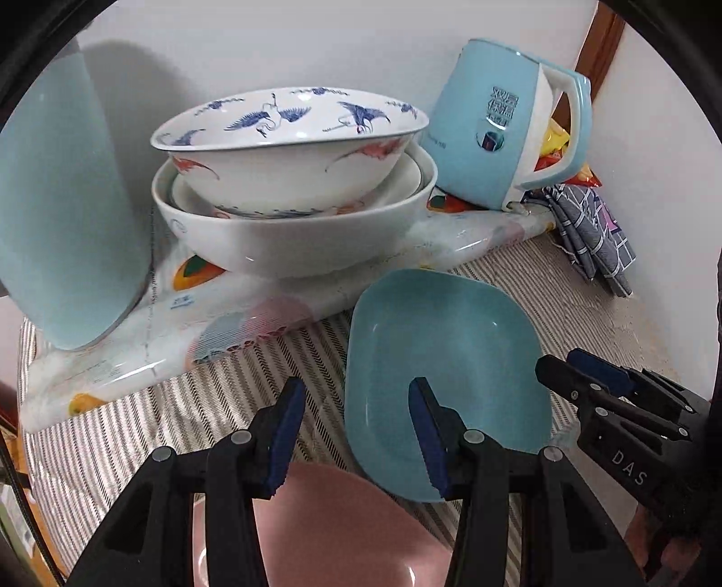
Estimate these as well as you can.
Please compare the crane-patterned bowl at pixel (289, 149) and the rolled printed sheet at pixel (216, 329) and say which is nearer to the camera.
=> The crane-patterned bowl is closer to the camera.
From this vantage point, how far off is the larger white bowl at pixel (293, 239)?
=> Approximately 11.5cm.
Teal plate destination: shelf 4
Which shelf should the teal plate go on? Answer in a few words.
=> Shelf 4
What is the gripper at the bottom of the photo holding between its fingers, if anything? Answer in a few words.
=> Nothing, it is empty
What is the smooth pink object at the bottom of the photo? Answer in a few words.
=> A pink plate or dish
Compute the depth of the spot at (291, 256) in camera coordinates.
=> 12.7cm.
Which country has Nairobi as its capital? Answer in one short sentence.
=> Nairobi is the capital of Kenya.
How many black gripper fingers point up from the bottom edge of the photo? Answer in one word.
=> Two
